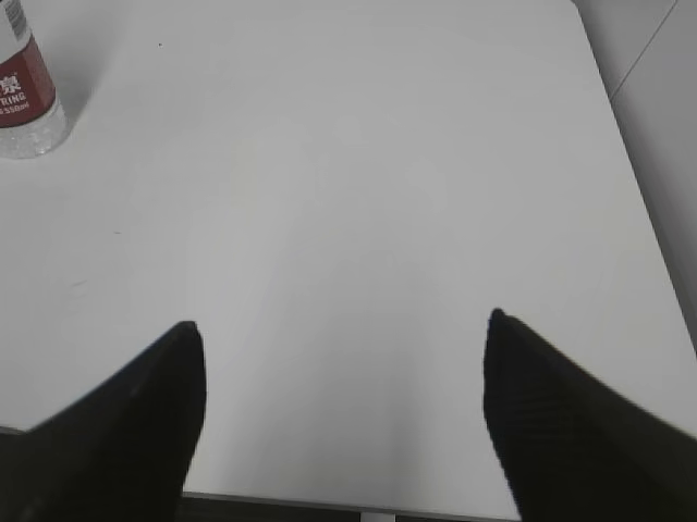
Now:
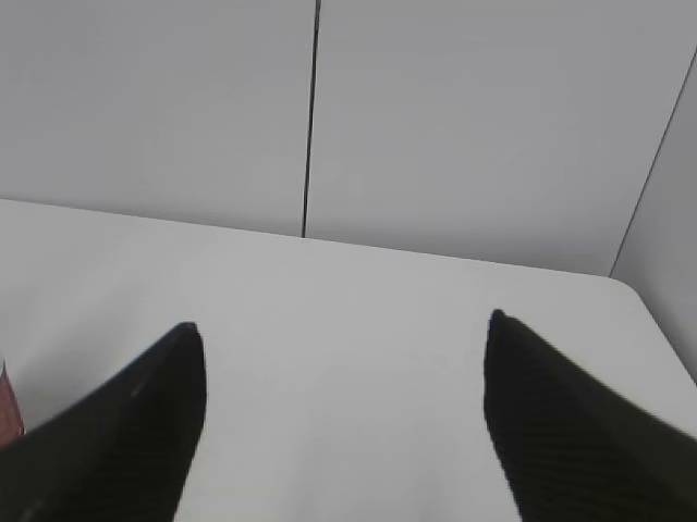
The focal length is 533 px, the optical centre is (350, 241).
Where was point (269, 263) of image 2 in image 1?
out of view
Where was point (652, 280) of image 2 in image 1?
[591, 0]
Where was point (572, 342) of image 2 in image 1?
[506, 50]
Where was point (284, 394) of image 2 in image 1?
[260, 81]
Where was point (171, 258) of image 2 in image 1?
out of view
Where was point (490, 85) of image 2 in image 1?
out of view
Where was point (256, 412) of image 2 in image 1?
[237, 93]
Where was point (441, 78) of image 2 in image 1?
out of view
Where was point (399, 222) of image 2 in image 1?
out of view
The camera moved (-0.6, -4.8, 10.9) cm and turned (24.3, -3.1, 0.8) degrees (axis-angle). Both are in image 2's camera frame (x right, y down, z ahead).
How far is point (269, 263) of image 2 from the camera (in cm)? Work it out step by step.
In image 1: out of view, so can't triangulate
Depth by eye ≈ 57.9 cm
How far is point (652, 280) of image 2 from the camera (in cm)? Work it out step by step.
In image 1: (591, 0)
Lens distortion: small
Without the rotation = (591, 0) rotated by (-24.3, 3.1, -0.8) degrees = (601, 235)
Shift in x = 601 - 652 = -51 px
Pixels from centre = 601 - 350 = 251 px
Depth = (focal length × move right - pixels from centre × move ahead) / shift = (533 × (-0.6) - 251 × 10.9) / (-51) = (-319.8 - 2735.9) / (-51) = -3055.7 / (-51) = 59.9 cm
